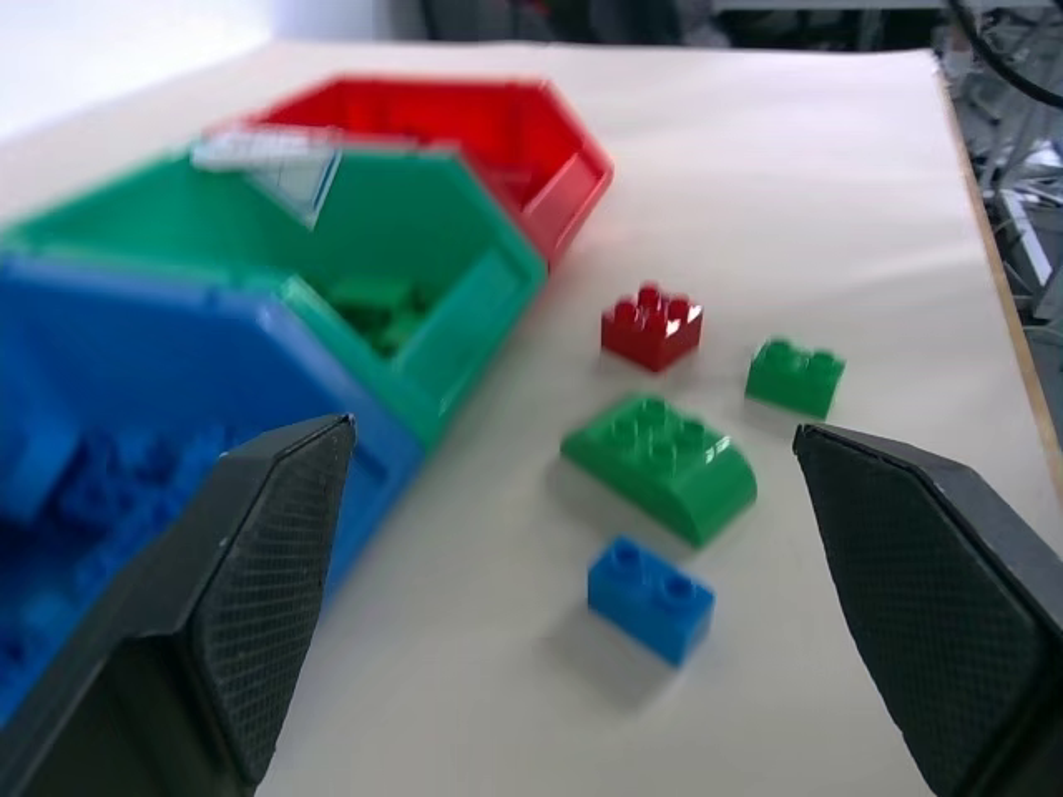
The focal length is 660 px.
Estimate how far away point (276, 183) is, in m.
0.313
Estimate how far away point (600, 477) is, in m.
0.232
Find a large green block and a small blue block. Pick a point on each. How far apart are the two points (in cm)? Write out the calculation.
Large green block: pixel (386, 314), depth ≈ 27.9 cm
Small blue block: pixel (636, 590), depth ≈ 17.5 cm
Gap across the image ≈ 12.5 cm
Depth gap = 27.9 - 17.5 = 10.4 cm
Total distance = √(gap across the image² + depth gap²) = √(12.5² + 10.4²) = 16.3 cm
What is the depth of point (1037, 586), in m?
0.059
